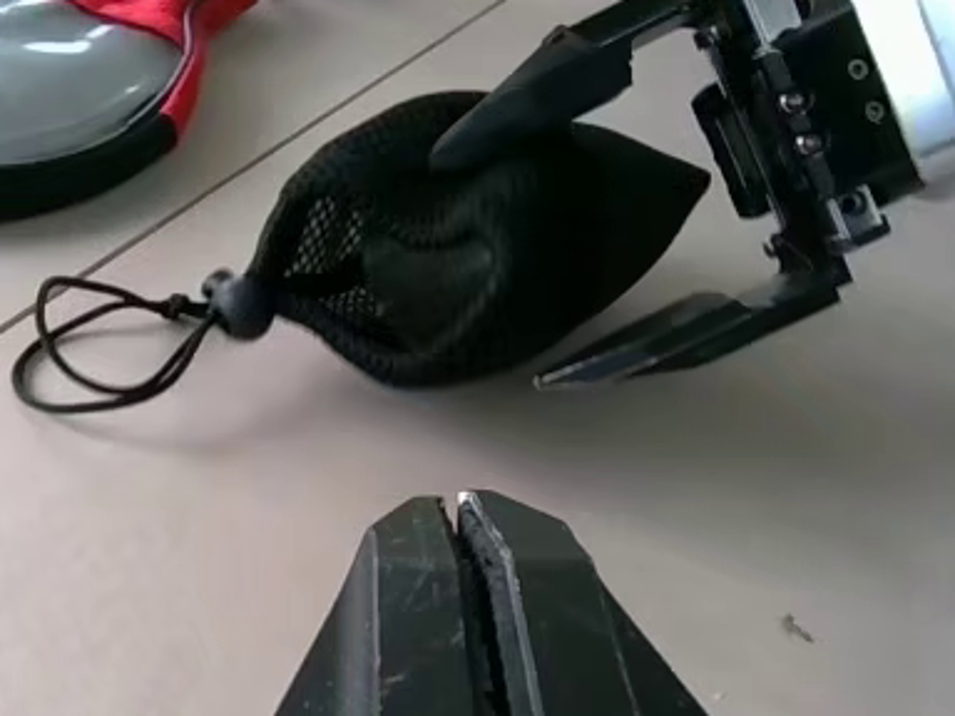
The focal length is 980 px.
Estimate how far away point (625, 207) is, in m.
0.238
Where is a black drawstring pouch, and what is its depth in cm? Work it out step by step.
Location: (438, 279)
Opposite edges: (304, 168), (413, 386)
Apparent size = sqrt((413 - 304)^2 + (386 - 168)^2) = 244 px
Physical size ≈ 5.8 cm
Distance = focal length * physical size / apparent size = 980 * 5.8 / 244 = 23.3 cm
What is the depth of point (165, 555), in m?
0.207
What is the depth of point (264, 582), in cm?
20.7
